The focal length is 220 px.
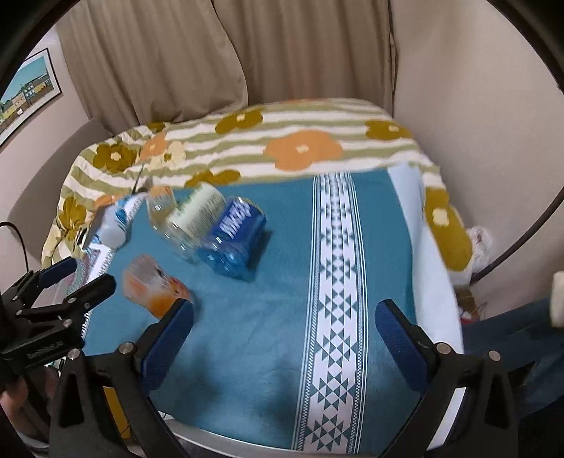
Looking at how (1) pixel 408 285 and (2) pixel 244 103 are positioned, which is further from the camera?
(2) pixel 244 103

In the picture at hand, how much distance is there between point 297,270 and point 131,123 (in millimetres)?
1728

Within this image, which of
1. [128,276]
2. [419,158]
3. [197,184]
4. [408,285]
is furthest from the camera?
[197,184]

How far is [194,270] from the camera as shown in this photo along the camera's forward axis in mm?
298

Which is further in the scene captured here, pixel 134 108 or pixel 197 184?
pixel 134 108

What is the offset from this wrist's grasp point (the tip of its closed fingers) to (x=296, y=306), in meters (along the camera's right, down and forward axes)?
(0.015, 0.041, 0.117)

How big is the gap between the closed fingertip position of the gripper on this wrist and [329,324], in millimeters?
125

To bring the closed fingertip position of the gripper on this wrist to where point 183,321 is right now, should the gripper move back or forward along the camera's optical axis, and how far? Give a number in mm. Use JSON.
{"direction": "back", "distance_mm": 36}

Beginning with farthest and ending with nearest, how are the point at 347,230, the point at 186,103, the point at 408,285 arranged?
the point at 186,103
the point at 347,230
the point at 408,285

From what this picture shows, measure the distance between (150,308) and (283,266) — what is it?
17.4 centimetres

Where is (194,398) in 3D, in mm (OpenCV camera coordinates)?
(-104, 187, 188)

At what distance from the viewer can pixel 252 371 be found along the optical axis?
207 millimetres

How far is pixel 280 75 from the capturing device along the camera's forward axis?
3.443 ft

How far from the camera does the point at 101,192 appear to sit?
83.0cm

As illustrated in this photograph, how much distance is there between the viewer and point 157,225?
1.066ft

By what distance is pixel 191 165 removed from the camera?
0.842m

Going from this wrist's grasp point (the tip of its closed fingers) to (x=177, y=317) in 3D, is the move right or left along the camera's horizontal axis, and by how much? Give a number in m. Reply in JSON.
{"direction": "left", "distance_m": 0.050}

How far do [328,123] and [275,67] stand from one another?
0.609 m

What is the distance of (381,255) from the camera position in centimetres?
26.6

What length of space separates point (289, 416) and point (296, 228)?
0.247m

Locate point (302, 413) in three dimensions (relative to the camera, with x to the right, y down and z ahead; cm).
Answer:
(2.1, 18.1, 17.1)

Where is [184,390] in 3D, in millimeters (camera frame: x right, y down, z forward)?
(-118, 182, 194)

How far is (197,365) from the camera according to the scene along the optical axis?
21.5 centimetres

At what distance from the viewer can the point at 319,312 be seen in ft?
0.780

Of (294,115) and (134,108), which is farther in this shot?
(134,108)

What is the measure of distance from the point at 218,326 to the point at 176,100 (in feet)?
5.066

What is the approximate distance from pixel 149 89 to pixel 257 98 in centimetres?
78.6
